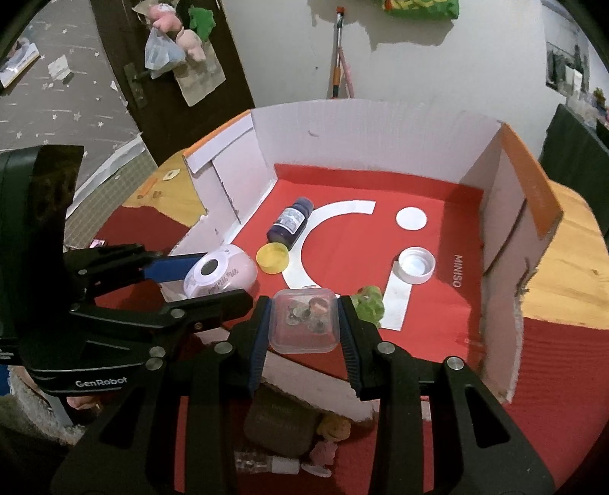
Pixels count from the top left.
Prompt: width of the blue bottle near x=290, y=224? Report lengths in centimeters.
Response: A grasp on the blue bottle near x=290, y=224 requires a jaw opening of about 2.7 cm.

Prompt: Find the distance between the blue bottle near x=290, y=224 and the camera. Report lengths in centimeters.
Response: From where the picture was taken, the blue bottle near x=290, y=224 is about 22.1 cm away.

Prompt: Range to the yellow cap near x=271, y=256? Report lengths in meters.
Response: The distance from the camera to the yellow cap near x=271, y=256 is 0.217 m.

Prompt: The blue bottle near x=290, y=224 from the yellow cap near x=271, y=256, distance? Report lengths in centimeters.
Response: In the real scene, the blue bottle near x=290, y=224 and the yellow cap near x=271, y=256 are separated by 3.5 cm, point to point.

